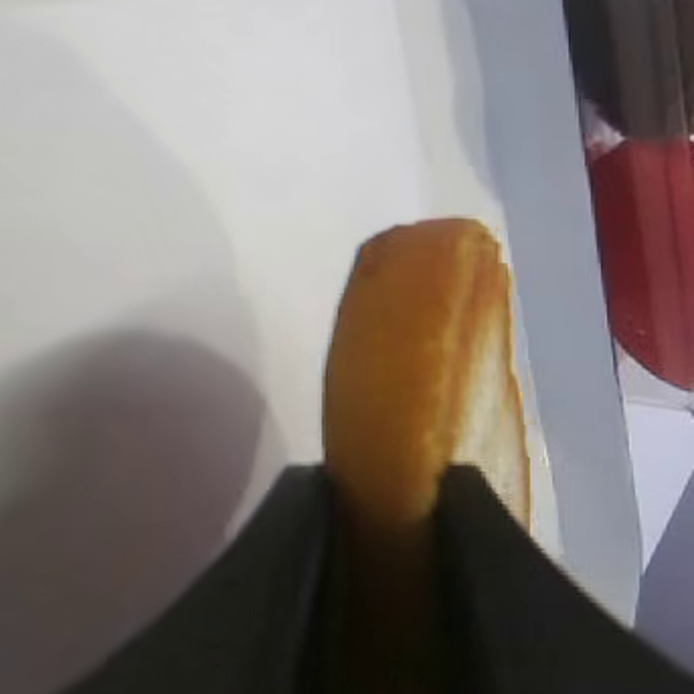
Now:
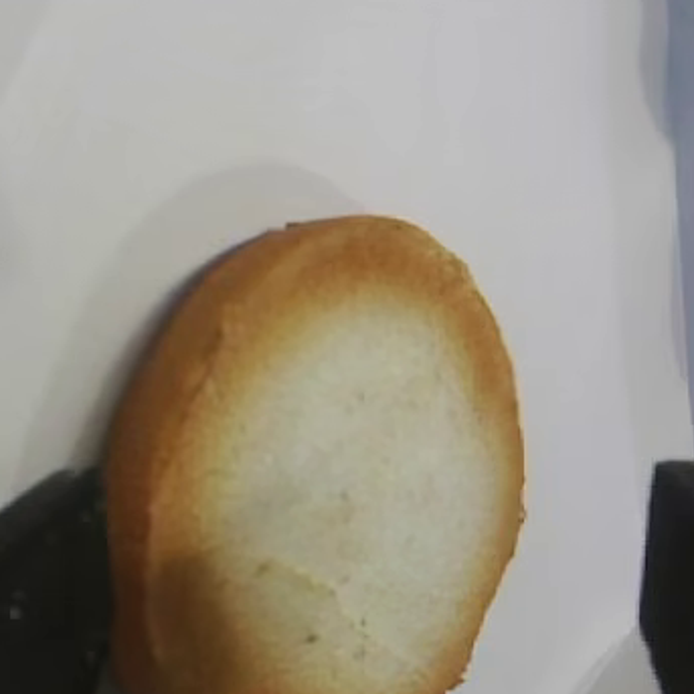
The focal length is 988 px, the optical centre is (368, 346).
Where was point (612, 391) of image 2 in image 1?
hidden
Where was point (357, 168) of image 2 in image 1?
[145, 258]
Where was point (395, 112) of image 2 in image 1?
[185, 195]
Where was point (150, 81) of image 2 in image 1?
out of view
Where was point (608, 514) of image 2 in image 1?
hidden
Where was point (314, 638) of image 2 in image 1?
out of view
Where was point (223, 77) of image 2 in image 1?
out of view
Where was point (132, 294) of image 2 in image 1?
out of view
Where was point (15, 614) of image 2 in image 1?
on the gripper
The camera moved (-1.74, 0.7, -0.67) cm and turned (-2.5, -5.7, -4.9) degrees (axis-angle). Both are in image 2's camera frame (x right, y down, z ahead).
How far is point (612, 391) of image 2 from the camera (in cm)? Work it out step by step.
Match in image 1: hidden, so can't triangulate
Depth ≈ 27.6 cm
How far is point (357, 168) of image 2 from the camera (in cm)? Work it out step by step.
Match in image 1: (145, 258)
Lens distortion: small
Corrected for the turn = (145, 258) rotated by (2.5, 5.7, 4.9) degrees = (255, 202)
Disparity in x = 255 − 357 = -102 px
Pixels from centre = 255 − 368 = -113 px
Depth = (focal length × move right − pixels from centre × move ahead) ÷ disparity = (988 × (-1.74) − (-113) × (-0.67)) ÷ (-102) = (-1719.12 − 75.71) ÷ (-102) = -1794.83 ÷ (-102) = 17.6 cm
